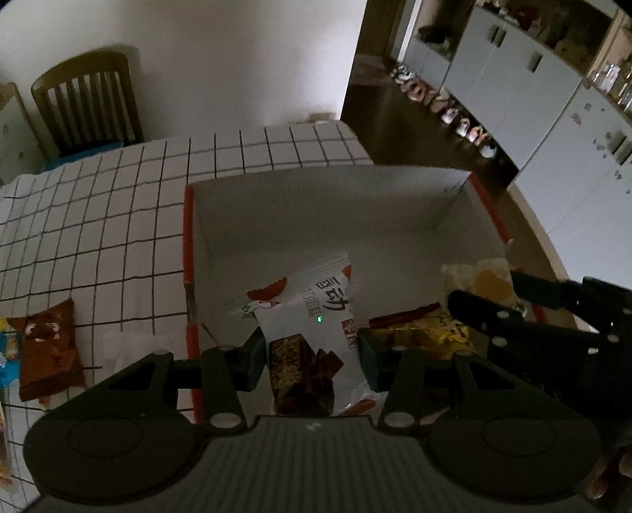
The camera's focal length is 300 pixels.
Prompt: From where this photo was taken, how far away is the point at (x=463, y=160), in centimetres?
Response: The point at (x=463, y=160) sits about 167.9 centimetres away.

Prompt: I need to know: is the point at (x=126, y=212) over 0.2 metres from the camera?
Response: yes

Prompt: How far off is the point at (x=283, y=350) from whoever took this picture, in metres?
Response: It's about 0.136 metres away.

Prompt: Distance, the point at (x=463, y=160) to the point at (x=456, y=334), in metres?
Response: Just about 1.854 metres.

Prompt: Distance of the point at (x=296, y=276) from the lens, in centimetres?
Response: It's about 15.9 centimetres away.

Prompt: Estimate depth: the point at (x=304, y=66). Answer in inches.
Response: Depth: 35.2 inches.

